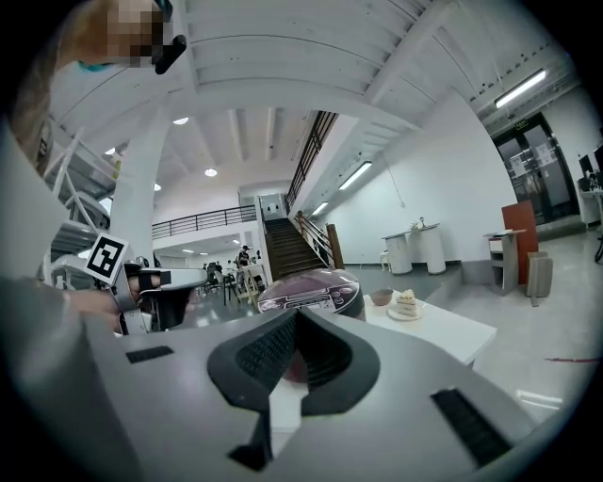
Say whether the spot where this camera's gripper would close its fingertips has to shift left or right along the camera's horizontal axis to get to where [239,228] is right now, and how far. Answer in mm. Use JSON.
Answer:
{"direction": "left", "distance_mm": 2885}

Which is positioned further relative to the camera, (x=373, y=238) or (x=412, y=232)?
(x=373, y=238)

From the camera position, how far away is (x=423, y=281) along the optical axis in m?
1.683

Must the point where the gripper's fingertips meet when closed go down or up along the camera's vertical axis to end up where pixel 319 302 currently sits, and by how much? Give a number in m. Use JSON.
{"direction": "down", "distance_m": 0.059}

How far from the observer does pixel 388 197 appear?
2.821 meters

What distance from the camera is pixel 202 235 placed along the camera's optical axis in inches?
235.56

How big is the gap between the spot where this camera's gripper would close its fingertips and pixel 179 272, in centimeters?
18.8

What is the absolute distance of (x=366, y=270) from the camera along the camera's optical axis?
3483 mm

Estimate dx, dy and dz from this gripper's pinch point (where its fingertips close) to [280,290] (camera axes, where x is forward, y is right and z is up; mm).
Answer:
(189, -36, -59)

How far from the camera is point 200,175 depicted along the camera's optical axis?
634.2cm

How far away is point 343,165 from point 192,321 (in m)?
4.543

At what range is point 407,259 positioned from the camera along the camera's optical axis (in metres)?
2.289

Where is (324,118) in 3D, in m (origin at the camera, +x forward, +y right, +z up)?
(2.490, 0.519, 2.589)

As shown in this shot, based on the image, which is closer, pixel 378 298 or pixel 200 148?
pixel 378 298

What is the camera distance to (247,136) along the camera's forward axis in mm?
5464

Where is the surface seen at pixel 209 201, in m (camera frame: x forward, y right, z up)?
(6.499, -4.673, 1.901)

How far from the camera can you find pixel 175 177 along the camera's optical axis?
19.395 ft

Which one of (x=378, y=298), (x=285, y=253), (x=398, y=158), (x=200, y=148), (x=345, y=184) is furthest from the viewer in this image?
(x=200, y=148)

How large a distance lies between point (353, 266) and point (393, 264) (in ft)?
6.734

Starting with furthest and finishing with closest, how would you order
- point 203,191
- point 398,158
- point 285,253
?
1. point 203,191
2. point 285,253
3. point 398,158

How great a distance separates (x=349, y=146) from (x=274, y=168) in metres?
6.338

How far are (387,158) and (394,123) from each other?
820 millimetres

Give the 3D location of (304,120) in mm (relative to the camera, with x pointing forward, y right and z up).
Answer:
(5119, 193, 5158)

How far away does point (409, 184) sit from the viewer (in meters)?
2.265

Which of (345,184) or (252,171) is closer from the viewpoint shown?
(345,184)

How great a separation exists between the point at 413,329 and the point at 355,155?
3311mm

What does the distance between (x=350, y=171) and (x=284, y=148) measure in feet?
16.525
